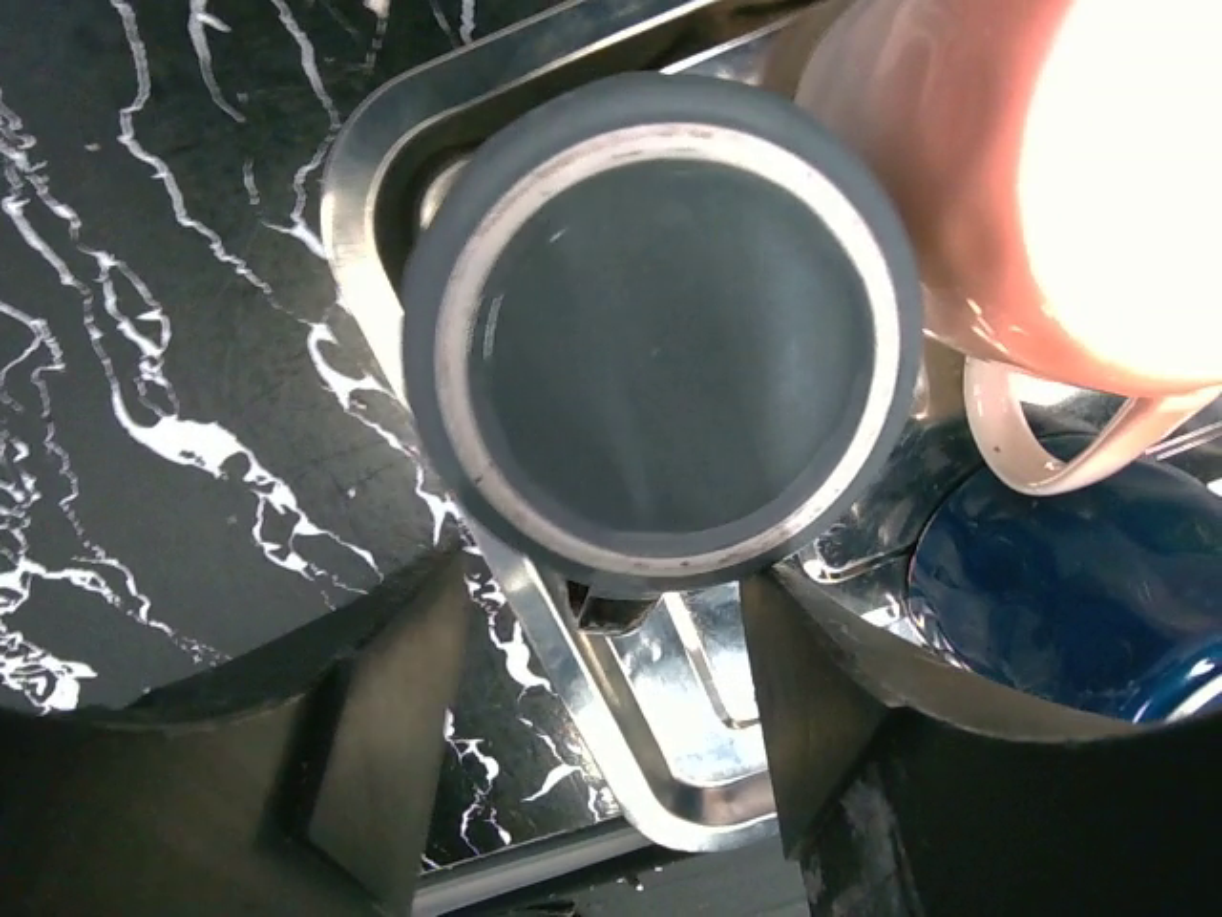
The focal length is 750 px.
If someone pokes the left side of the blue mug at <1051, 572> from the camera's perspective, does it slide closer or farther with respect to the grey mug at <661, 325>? farther
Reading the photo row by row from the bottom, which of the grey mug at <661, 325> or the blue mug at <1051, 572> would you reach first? the blue mug
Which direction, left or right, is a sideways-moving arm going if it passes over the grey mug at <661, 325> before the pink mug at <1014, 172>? right
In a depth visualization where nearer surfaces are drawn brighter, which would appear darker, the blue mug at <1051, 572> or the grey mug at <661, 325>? the blue mug
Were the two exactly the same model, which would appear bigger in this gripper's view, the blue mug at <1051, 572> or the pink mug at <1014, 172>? the pink mug
